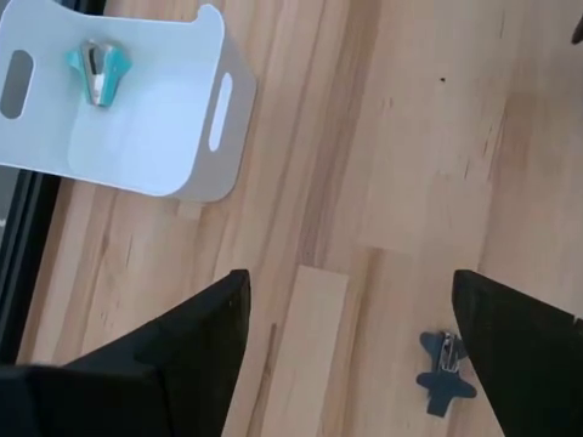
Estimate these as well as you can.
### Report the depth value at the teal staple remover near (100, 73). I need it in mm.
375

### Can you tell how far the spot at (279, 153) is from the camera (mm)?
336

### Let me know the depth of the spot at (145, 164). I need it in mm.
371

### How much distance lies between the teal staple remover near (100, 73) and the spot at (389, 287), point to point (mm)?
322

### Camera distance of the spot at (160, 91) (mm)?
374

